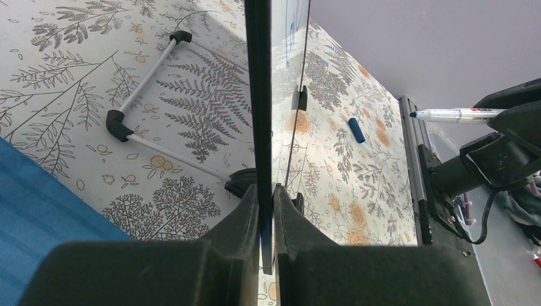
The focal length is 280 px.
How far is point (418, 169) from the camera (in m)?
0.496
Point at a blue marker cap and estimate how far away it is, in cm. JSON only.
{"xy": [356, 129], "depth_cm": 43.4}
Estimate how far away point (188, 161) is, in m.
0.218
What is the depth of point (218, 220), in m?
0.210
